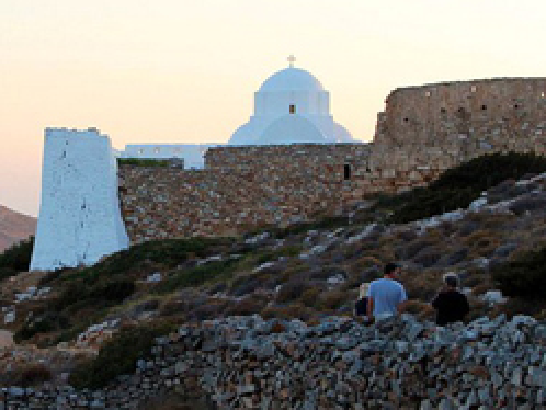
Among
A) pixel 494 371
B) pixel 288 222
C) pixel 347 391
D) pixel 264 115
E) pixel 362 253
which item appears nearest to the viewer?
pixel 494 371

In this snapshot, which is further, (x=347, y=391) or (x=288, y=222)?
(x=288, y=222)

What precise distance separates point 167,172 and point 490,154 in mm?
9994

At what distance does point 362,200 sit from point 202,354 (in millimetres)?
17347

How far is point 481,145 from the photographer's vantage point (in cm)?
2980

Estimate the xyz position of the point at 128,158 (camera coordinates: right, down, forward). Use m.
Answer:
(-4.27, -1.36, 35.05)

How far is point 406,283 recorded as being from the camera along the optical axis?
54.8 feet

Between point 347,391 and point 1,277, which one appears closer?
point 347,391

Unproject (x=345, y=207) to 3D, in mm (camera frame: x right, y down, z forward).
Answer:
(1875, 58, 31788)

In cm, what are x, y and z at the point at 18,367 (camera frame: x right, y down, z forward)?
(-354, 226, 1641)

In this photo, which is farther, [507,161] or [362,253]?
[507,161]

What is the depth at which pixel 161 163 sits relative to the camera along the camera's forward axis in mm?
34779

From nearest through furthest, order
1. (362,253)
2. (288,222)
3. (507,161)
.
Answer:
(362,253)
(507,161)
(288,222)

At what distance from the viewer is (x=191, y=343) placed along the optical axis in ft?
47.6

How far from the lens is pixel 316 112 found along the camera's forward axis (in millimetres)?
51159

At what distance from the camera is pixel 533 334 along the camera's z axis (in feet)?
26.7

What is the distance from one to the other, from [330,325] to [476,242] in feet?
24.6

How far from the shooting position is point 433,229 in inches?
839

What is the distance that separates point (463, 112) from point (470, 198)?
6.03m

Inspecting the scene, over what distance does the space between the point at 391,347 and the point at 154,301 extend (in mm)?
11731

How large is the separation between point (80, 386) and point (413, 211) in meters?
11.4

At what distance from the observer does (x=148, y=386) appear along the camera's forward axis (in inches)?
566

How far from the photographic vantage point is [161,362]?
572 inches
